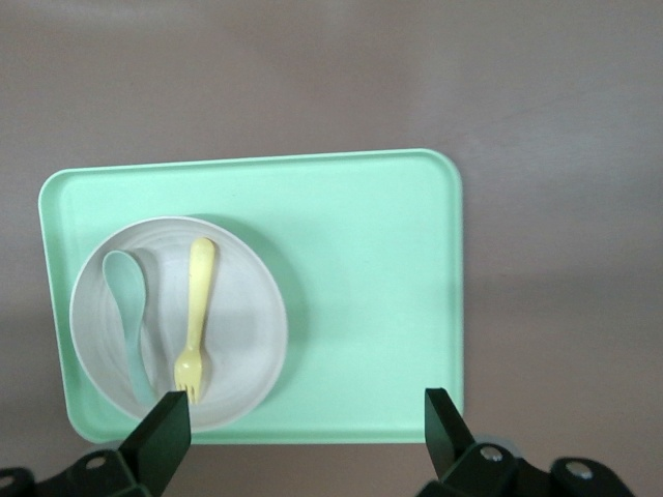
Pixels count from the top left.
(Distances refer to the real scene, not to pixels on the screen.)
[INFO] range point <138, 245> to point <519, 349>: 36 centimeters
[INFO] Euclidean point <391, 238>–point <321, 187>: 8 centimeters
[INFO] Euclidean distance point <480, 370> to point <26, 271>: 44 centimeters
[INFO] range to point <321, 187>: 35 centimeters
